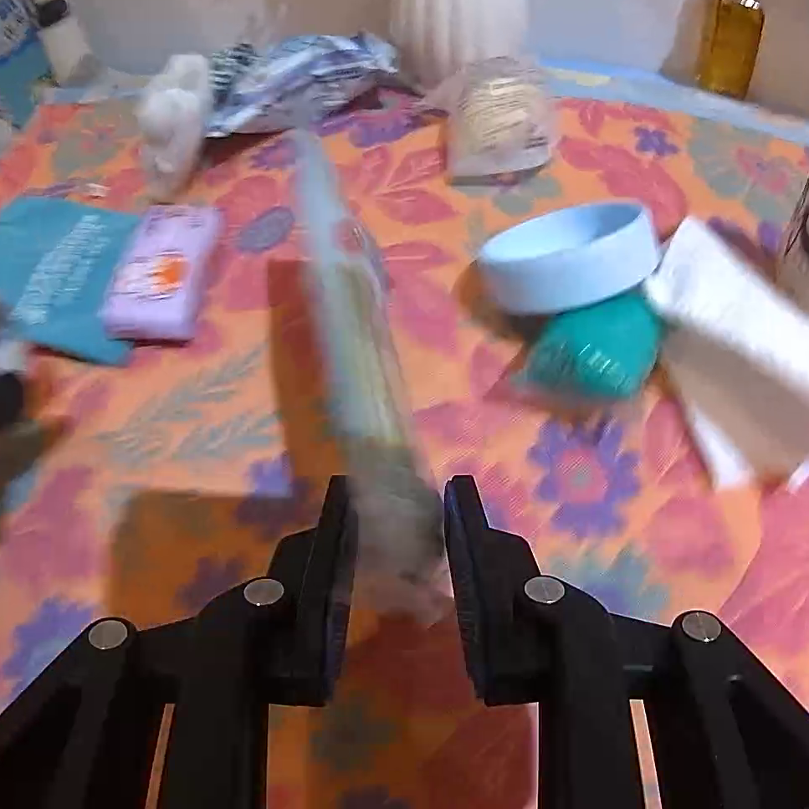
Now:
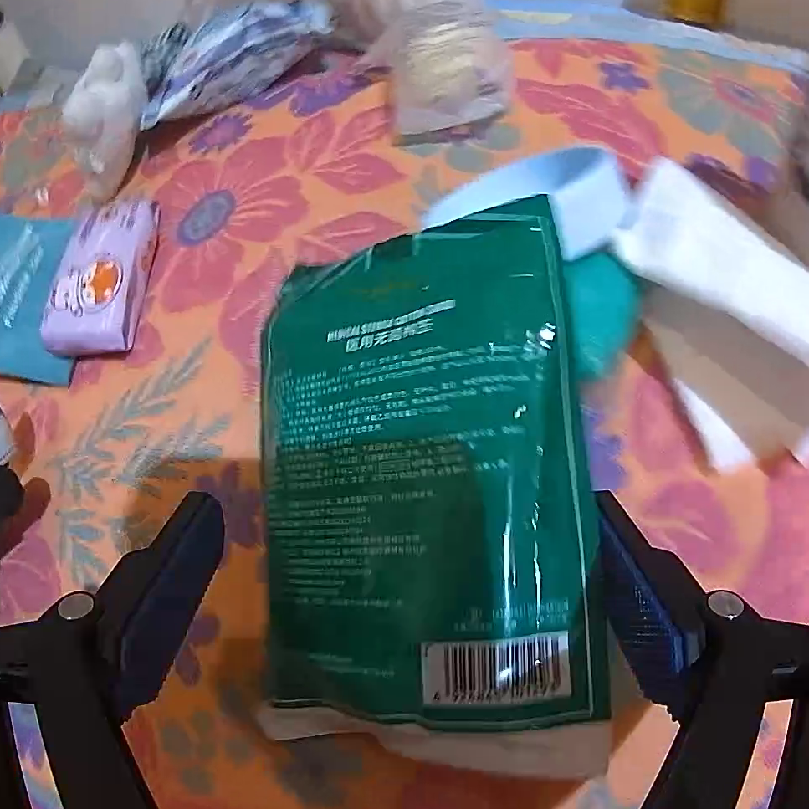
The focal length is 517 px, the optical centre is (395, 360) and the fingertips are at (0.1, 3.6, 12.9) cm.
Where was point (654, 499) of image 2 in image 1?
[663, 509]
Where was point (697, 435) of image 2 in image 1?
[703, 456]
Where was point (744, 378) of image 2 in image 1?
[746, 409]
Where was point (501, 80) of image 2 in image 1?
[548, 135]
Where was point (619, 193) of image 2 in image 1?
[650, 247]
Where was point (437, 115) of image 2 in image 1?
[488, 161]
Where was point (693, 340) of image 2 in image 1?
[705, 374]
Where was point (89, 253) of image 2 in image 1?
[154, 247]
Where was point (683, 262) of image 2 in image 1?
[699, 305]
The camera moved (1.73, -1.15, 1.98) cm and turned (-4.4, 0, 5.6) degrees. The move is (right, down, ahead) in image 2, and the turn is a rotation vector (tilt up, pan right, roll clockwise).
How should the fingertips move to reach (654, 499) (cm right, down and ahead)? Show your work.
Same point in image 1: (663, 509)
Lens distortion: noticeable, but triangulation still works here
Corrected for the turn = (663, 509) rotated by (4.4, 0, -5.6) degrees = (670, 441)
Parallax in y = 441 - 499 = -58 px
Pixels from centre = 441 - 360 = 81 px
Depth = (focal length * move down - pixels from centre * move ahead) / parallax = (517 * (-1.15) - 81 * 1.98) / (-58) = (-594.55 - 160.38) / (-58) = -754.93 / (-58) = 13.0 cm
Right of the camera: about 7.4 cm
Down from the camera: about 3.9 cm
From the fingertips = (right, down, depth) - fingertips = (7.4, 3.9, 13.0) - (0.1, 3.6, 12.9) = (7.3, 0.3, 0.1) cm
Would closing now pinch that exact spot? no
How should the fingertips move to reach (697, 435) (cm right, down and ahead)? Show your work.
Same point in image 1: (703, 456)
Lens distortion: noticeable, but triangulation still works here
Corrected for the turn = (703, 456) rotated by (4.4, 0, -5.6) degrees = (706, 385)
Parallax in y = 385 - 435 = -50 px
Pixels from centre = 385 - 360 = 25 px
Depth = (focal length * move down - pixels from centre * move ahead) / parallax = (517 * (-1.15) - 25 * 1.98) / (-50) = (-594.55 - 49.5) / (-50) = -644.05 / (-50) = 12.9 cm
Right of the camera: about 8.7 cm
Down from the camera: about 2.2 cm
From the fingertips = (right, down, depth) - fingertips = (8.7, 2.2, 12.9) - (0.1, 3.6, 12.9) = (8.6, -1.4, 0.0) cm
Would closing now pinch that exact spot? no
